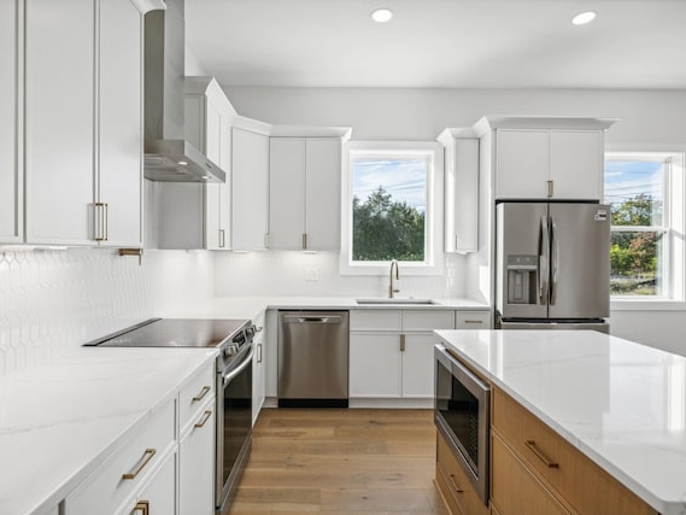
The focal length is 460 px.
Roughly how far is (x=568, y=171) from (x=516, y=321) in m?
1.29

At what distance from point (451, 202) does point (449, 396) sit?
230 cm

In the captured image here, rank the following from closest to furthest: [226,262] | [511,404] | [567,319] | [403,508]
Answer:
[511,404] < [403,508] < [567,319] < [226,262]

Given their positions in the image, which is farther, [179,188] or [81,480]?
[179,188]

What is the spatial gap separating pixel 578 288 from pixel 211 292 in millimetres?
3089

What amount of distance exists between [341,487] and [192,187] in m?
2.08

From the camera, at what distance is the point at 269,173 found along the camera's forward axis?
399cm

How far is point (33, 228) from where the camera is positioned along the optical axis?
4.01 ft

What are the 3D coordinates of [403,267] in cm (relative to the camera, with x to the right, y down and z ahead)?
(58, 9, 442)

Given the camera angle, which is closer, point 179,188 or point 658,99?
point 179,188

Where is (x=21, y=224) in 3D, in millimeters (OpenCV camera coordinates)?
(-843, -85, 1181)

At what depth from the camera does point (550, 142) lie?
3.77 meters

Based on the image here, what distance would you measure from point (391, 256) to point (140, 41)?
304cm

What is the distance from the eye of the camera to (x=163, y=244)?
3.04m

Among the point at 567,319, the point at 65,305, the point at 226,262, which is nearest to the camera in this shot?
the point at 65,305

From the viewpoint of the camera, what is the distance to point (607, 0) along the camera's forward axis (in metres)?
2.92

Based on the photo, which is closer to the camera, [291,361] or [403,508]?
[403,508]

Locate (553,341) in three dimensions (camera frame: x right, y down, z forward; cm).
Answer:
(98, 39, 217)

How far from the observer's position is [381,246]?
4.49m

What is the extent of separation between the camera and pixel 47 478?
851 millimetres

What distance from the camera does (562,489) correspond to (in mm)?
1199

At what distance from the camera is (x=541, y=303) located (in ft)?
11.8

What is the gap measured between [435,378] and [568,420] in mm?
1348
